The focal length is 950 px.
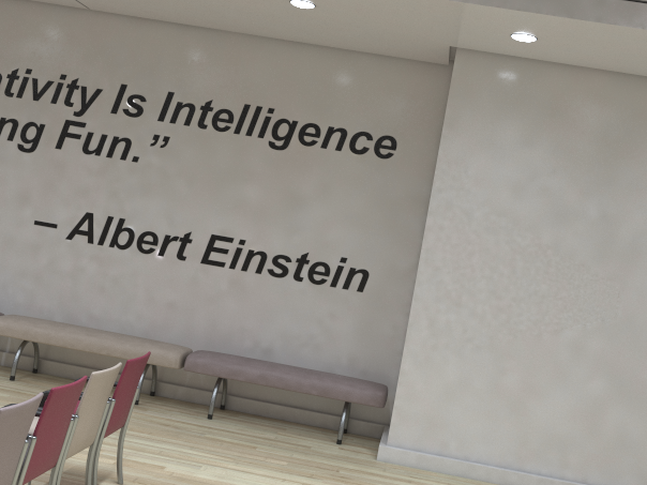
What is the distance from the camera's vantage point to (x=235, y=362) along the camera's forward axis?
847 cm

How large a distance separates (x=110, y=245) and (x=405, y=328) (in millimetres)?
2920

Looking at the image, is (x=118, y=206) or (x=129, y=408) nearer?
(x=129, y=408)

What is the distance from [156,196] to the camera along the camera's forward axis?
9087 mm

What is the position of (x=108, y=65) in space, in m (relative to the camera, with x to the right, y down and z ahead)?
(-2.04, -1.68, 9.14)

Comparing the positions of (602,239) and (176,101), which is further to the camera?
(176,101)

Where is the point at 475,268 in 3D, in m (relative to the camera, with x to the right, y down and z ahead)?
(1.26, 0.21, 7.88)

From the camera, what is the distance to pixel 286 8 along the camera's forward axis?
7507mm

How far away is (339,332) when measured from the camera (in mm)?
8873

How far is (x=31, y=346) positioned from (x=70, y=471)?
326 cm

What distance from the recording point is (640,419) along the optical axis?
25.3ft

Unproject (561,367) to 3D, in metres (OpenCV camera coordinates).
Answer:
(1.97, 1.04, 7.80)

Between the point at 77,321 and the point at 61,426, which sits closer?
the point at 61,426

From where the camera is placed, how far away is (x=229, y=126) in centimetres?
900

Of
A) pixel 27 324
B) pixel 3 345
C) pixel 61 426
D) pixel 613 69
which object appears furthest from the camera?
pixel 3 345

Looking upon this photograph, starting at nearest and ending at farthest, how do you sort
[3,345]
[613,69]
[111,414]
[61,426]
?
[61,426], [111,414], [613,69], [3,345]

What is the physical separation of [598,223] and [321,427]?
10.3 feet

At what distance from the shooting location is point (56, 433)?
480 centimetres

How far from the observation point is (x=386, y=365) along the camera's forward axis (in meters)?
8.82

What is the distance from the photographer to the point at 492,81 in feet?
25.8

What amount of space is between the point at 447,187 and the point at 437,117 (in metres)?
1.10

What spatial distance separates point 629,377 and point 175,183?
4.46 m

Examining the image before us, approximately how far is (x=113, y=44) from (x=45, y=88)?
0.78 m
